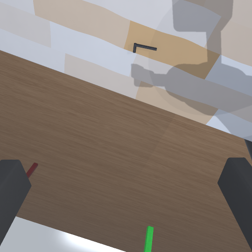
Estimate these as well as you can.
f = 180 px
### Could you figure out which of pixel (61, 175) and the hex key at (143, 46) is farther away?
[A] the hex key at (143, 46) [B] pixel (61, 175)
[B] pixel (61, 175)

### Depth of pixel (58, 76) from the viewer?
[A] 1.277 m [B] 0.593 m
[A] 1.277 m

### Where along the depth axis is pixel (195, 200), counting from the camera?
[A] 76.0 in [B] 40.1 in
[A] 76.0 in

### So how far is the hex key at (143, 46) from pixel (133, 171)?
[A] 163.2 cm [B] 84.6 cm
[A] 163.2 cm

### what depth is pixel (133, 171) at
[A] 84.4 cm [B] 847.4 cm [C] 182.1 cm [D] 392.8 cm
[C] 182.1 cm

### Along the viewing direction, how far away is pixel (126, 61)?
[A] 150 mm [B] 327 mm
[B] 327 mm

